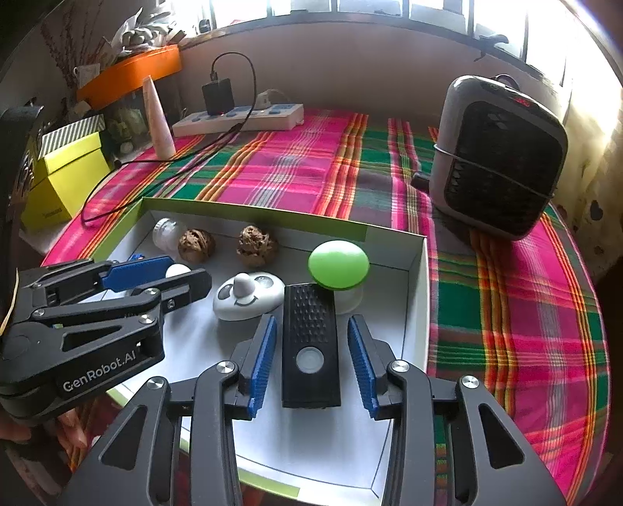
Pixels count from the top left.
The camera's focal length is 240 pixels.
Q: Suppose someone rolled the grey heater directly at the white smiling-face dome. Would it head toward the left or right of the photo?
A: Left.
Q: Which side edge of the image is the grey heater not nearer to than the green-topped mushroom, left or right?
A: Left.
